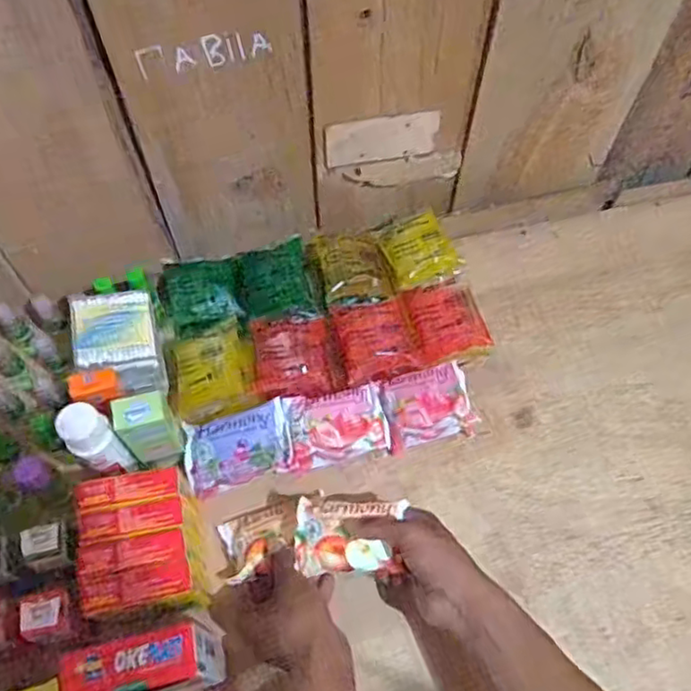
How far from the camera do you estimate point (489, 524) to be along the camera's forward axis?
2.023 ft

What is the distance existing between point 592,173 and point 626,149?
5.1 cm

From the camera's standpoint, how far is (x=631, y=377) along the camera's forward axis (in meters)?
0.689

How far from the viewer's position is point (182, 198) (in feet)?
2.422

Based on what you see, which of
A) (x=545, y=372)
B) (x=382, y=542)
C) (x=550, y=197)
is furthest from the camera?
(x=550, y=197)

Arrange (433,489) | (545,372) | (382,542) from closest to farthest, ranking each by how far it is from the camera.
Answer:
(382,542) < (433,489) < (545,372)

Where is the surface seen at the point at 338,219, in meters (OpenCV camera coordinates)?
(-0.008, -0.156, 0.785)

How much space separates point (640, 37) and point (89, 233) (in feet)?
2.104

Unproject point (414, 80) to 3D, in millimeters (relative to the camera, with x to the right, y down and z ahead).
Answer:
(72, -274, 652)

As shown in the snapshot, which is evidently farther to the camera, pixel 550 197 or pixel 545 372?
pixel 550 197

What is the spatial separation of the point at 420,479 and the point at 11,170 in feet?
1.710

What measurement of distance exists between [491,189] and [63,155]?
495 millimetres

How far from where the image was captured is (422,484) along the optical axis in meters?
0.631

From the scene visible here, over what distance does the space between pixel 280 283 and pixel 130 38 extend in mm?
270

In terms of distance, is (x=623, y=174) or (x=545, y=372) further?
(x=623, y=174)

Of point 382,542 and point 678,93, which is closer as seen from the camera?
point 382,542

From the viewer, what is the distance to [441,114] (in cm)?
68.9

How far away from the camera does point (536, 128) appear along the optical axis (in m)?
0.729

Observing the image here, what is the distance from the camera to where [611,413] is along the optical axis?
670 mm

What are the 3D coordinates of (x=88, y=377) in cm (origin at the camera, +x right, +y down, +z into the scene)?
(-23.9, 2.9, 58.7)

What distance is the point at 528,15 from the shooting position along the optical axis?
600 mm

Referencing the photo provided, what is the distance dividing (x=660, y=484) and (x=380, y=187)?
1.475 feet

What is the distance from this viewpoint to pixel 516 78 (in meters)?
0.664
